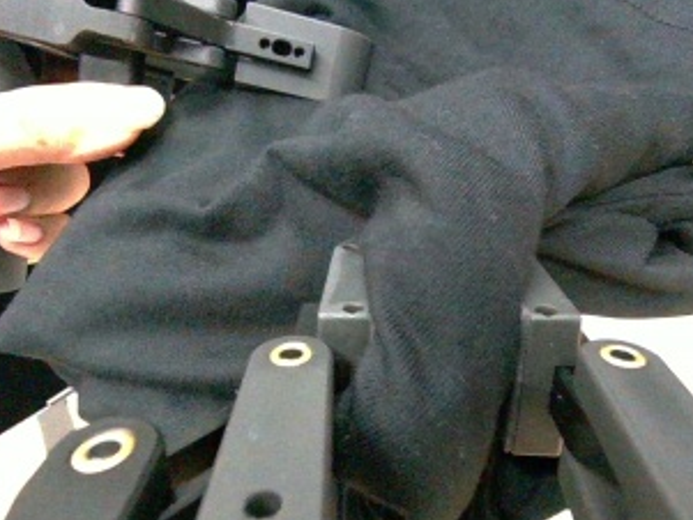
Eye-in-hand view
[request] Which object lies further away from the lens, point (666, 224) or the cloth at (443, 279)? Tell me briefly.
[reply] Point (666, 224), I'd say.
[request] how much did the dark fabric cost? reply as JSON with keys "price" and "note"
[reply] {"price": null, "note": "can't tell the price from a photo"}
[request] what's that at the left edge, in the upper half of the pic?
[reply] Fingers of a person's hand
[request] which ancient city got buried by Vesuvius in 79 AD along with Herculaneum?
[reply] Pompeii
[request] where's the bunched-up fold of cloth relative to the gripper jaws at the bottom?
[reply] The fold sits between the two gripper jaws.
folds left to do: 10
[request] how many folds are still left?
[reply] There are 10 folds left to do.
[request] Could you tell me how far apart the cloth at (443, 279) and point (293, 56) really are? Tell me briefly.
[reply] Looks like 0.101 metres.
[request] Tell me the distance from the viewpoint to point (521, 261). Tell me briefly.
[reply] 0.080 metres from the camera.
